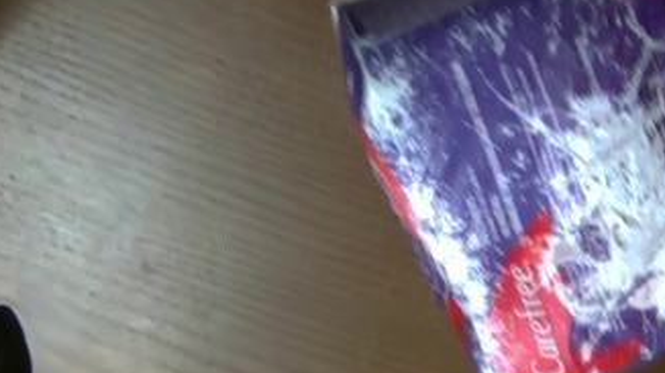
The distance separating the package located at <588, 70> from the fingertips is 9.9 centimetres.
